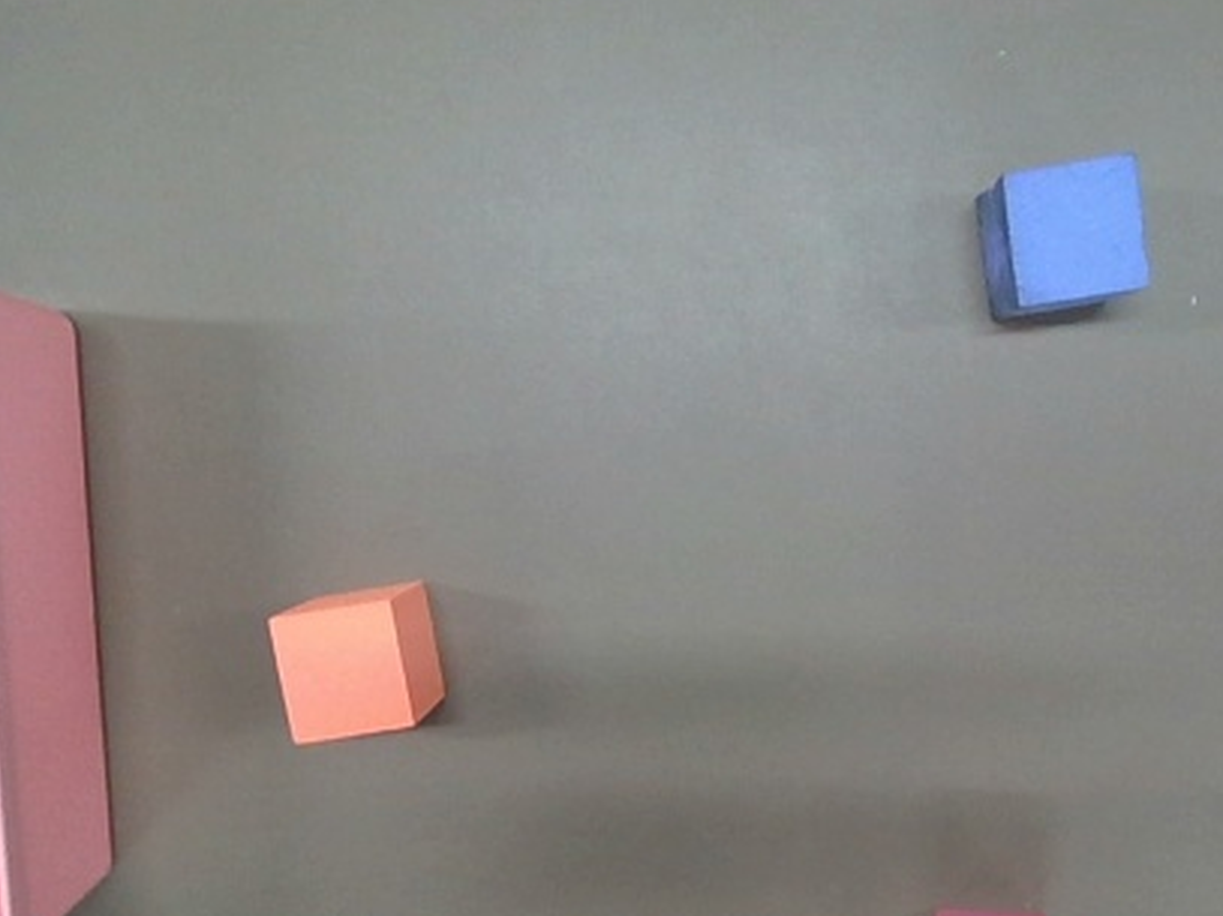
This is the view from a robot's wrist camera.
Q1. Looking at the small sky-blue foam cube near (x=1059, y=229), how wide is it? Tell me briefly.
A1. Around 2.8 inches across.

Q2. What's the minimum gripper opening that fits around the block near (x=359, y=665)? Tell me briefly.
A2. 3.1 inches, roughly.

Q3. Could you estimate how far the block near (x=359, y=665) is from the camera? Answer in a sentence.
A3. The depth is 21.5 inches.

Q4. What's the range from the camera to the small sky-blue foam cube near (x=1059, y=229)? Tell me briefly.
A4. About 20.1 inches.

